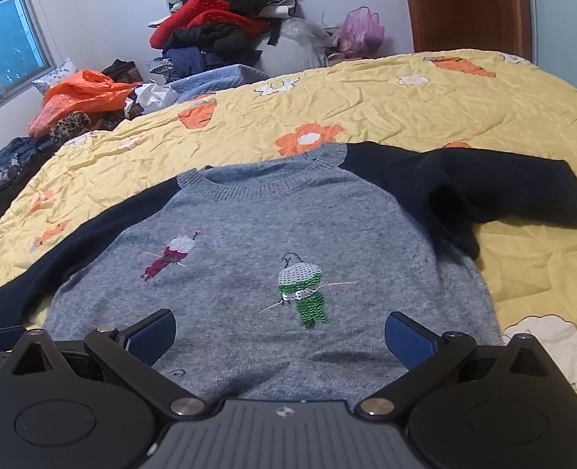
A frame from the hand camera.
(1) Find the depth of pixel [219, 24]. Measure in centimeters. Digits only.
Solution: 149.6
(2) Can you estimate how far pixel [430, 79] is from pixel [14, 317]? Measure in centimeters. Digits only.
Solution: 77.7
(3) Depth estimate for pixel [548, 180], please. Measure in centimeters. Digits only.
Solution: 22.7
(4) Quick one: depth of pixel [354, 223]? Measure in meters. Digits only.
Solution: 0.289
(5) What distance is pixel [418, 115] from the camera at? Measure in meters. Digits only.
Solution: 0.424
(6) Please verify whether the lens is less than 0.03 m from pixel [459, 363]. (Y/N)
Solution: N.
